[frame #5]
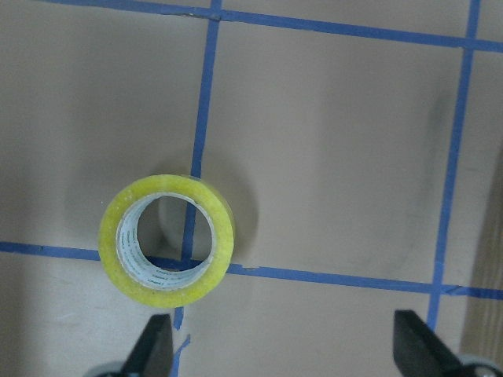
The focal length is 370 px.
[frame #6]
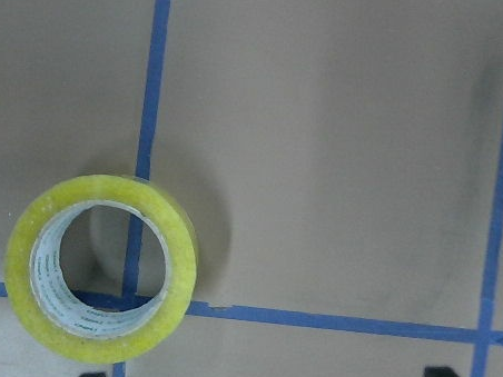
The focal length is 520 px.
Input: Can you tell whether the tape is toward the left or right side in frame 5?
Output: left
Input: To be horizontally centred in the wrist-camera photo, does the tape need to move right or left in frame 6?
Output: right
